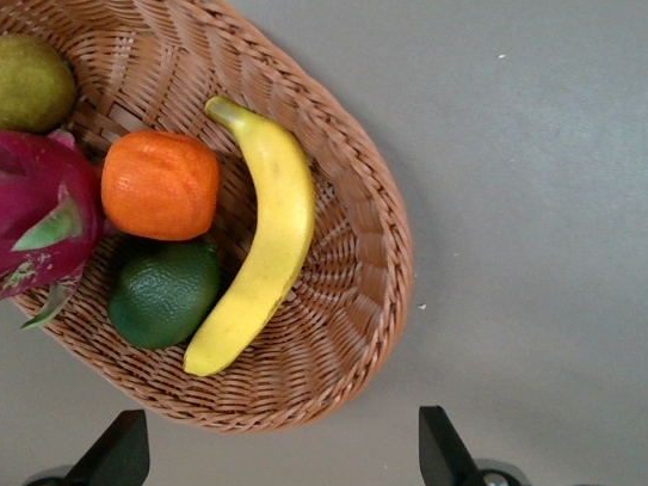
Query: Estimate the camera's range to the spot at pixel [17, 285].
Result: The spot at pixel [17, 285] is at a depth of 25.0 cm.
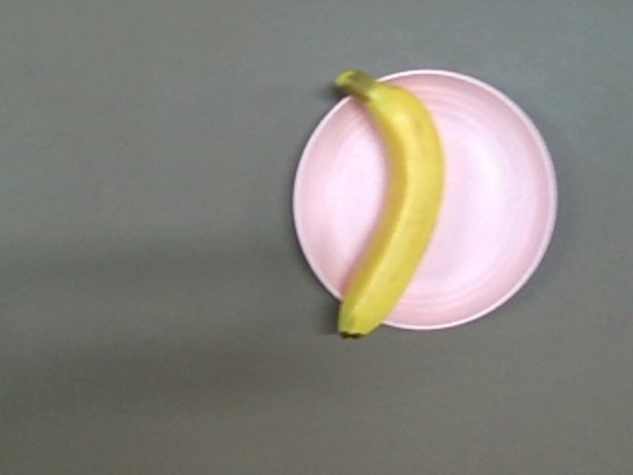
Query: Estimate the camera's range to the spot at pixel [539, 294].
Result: The spot at pixel [539, 294] is at a depth of 57.1 cm.
